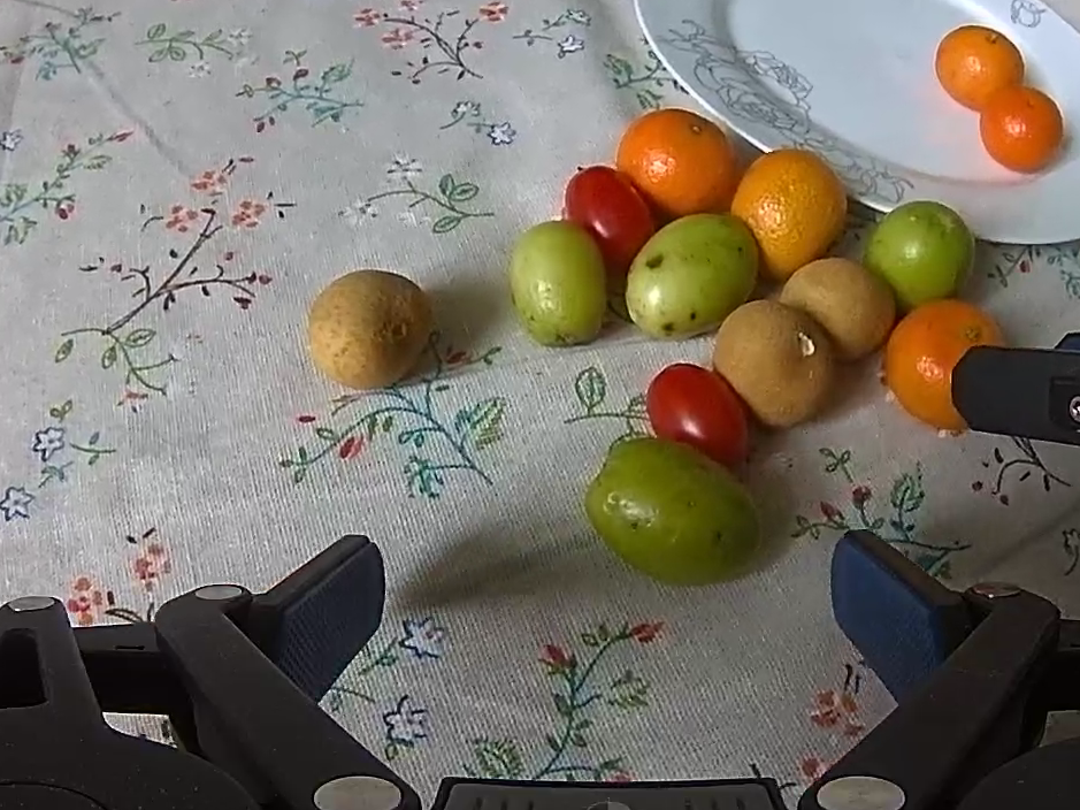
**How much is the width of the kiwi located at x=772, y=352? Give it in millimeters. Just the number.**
29

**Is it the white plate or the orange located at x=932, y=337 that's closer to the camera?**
orange

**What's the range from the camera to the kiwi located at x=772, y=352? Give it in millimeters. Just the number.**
189

